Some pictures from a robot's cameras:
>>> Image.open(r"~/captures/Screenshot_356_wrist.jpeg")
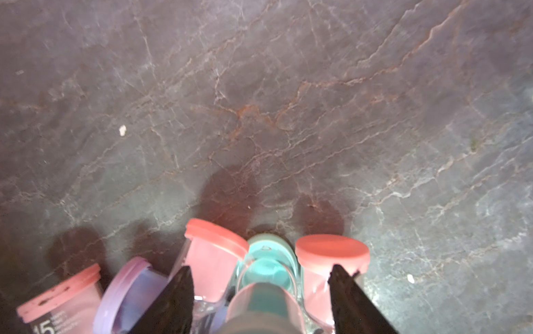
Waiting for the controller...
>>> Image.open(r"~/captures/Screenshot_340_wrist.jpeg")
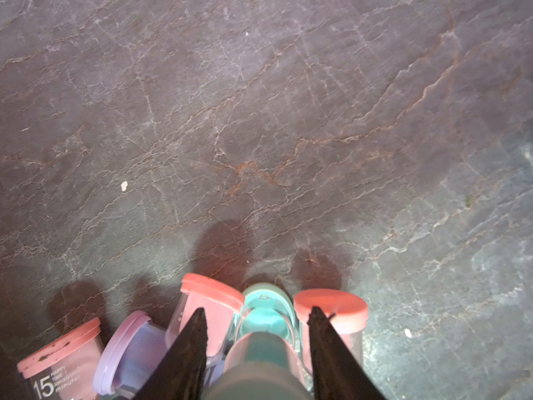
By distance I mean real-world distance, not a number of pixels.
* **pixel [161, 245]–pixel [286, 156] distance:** 11.6 cm.
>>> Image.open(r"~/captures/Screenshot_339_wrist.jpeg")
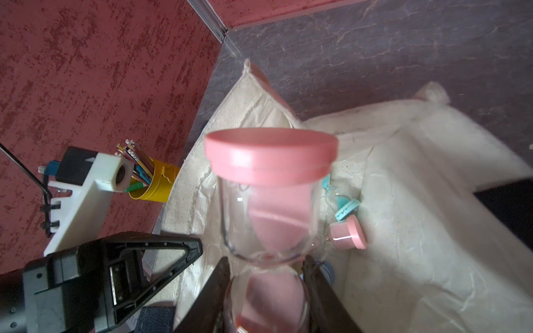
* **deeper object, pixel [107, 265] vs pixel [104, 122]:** Pixel [104, 122].
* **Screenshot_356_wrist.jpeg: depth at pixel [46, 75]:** 17.5 cm.
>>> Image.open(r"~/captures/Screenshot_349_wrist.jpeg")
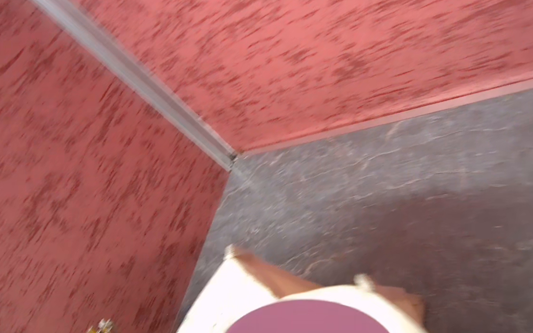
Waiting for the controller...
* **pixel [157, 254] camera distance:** 74.0 cm.
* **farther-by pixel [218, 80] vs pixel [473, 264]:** 34.6 cm.
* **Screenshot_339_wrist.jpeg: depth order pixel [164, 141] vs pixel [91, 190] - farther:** Pixel [164, 141].
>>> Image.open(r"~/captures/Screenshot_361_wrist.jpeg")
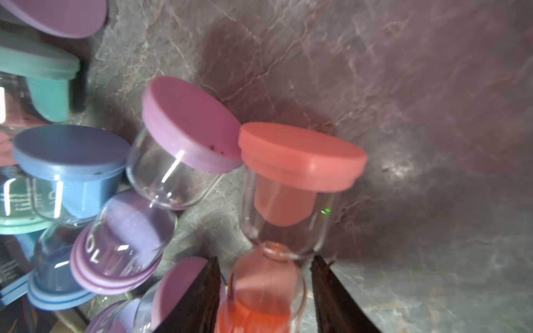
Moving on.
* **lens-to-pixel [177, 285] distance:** 10.1 cm.
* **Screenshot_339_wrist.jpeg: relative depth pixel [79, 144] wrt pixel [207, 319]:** 36.2 cm.
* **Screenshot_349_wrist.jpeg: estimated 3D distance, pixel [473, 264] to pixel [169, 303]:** 63.1 cm.
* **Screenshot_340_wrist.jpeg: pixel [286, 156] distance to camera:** 17.3 cm.
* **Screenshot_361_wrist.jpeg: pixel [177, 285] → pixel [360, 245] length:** 9.9 cm.
